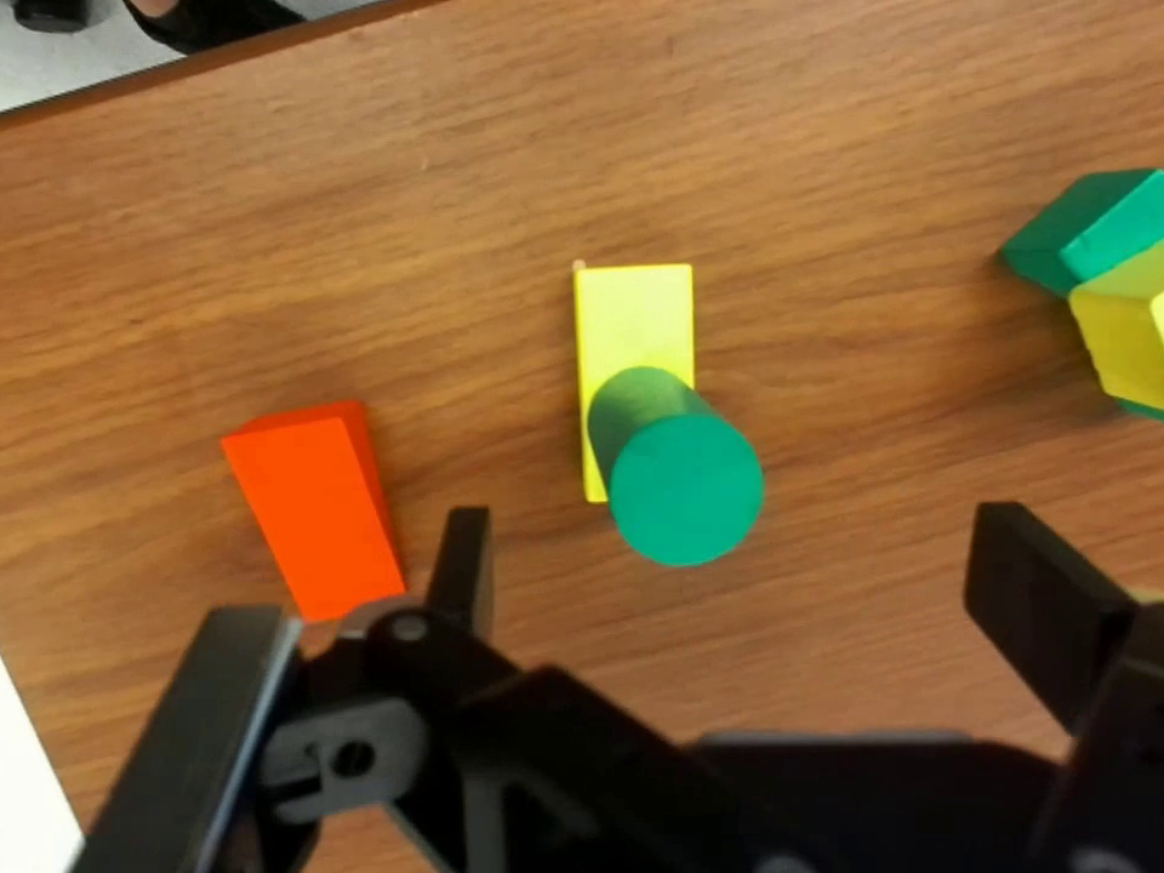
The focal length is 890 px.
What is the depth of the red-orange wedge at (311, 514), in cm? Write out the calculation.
Physical span ≈ 3.2 cm
Endpoints: (259, 528), (385, 495)
Span in the image = √((385 − 259)² + (528 − 495)²) = 130 px
Distance from the camera = focal length × physical span / span in the image = 890 × 3.2 / 130 = 21.9 cm
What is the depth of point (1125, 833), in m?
0.072
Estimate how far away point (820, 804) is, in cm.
8.5
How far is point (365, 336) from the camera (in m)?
0.234
